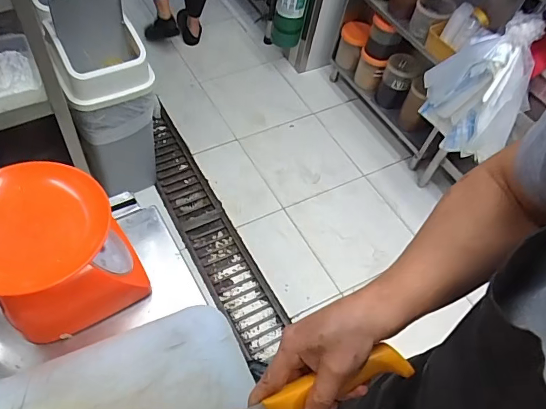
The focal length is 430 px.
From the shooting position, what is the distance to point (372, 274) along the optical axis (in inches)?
65.05

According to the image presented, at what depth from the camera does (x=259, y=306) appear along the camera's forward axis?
148.5 cm

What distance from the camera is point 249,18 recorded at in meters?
2.242

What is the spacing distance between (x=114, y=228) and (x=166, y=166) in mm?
1231

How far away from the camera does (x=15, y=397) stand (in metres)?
0.436

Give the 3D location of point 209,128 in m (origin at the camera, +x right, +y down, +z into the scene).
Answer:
(-0.285, -0.325, 1.852)

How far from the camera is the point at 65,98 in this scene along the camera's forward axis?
1143mm

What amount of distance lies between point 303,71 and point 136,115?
4.125 ft

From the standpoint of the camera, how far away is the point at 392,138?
2088mm

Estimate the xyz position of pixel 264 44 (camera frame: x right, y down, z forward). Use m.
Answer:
(-0.054, -0.820, 2.259)

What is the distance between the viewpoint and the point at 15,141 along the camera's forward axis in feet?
4.101

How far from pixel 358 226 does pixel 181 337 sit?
1324 millimetres

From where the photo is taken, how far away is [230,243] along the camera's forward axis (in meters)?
1.608

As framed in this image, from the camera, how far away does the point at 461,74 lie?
56.69 inches

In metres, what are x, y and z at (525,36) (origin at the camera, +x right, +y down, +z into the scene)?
(0.720, -0.482, 1.351)

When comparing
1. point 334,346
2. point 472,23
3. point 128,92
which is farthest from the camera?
point 472,23

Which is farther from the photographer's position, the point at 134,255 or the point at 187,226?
the point at 187,226

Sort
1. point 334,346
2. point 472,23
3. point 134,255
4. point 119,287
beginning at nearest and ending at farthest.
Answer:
point 334,346 < point 119,287 < point 134,255 < point 472,23

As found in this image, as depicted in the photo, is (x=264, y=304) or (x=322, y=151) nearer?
(x=264, y=304)

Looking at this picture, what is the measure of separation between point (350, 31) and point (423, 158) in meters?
0.657

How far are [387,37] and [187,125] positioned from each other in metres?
0.889

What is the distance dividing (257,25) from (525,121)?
1.298 meters

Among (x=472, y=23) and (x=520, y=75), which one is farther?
(x=472, y=23)
